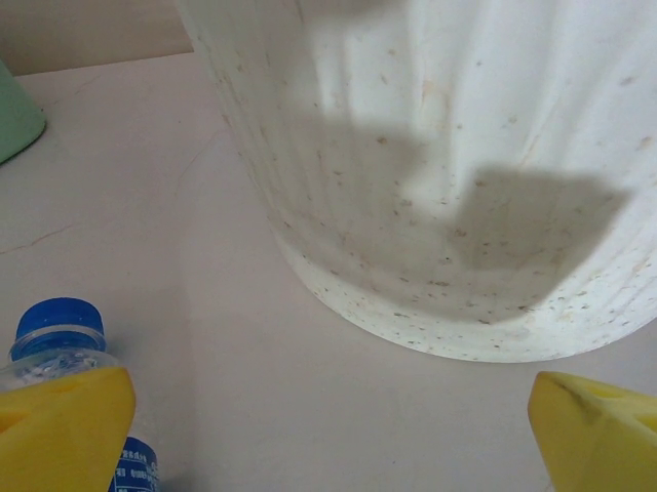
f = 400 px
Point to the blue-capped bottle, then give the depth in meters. column 55, row 343, 0.151 m
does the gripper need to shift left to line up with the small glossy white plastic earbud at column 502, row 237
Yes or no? I can't find the small glossy white plastic earbud in this picture.
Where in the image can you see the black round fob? I can't tell, because I don't see any black round fob.
